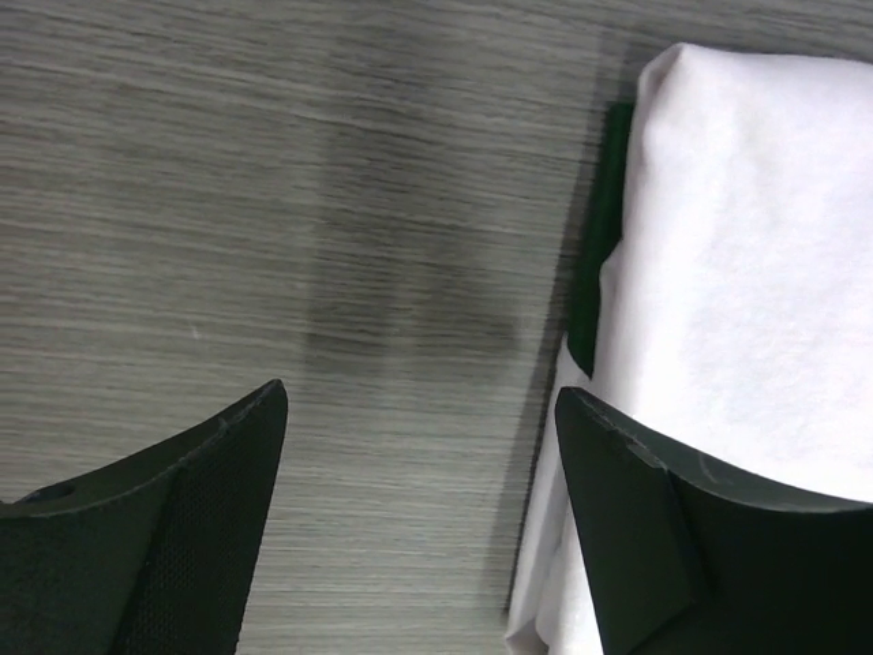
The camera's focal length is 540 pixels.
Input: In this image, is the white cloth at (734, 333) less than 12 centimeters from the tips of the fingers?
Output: yes
